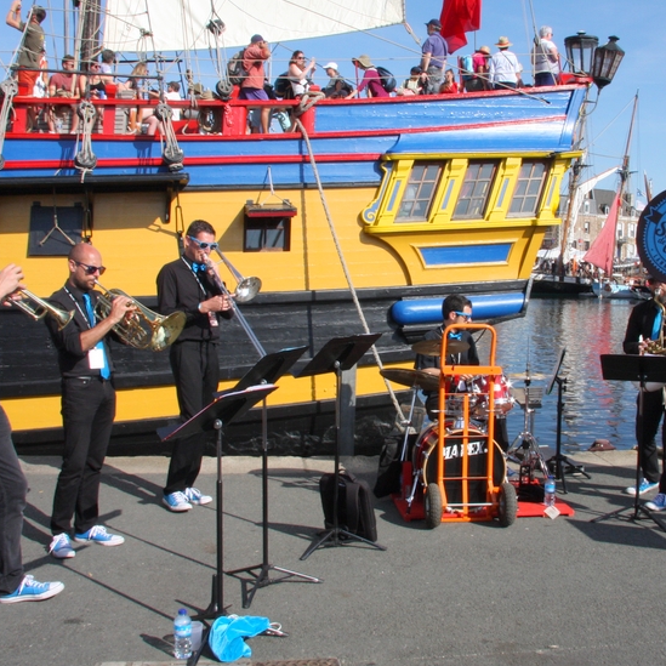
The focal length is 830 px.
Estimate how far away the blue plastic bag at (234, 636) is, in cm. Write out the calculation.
Opposite edges: (210, 627), (269, 627)
Real size: about 27.0 cm
Size in pixels = 269 - 210 = 59 px
Depth = focal length * real size / size in pixels = 830 * 27.0 / 59 = 379.8 cm
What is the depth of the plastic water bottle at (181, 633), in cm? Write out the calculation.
Opposite edges: (182, 607), (182, 659)
Real size: about 23.9 cm
Size in pixels = 659 - 607 = 52 px
Depth = focal length * real size / size in pixels = 830 * 23.9 / 52 = 381.5 cm
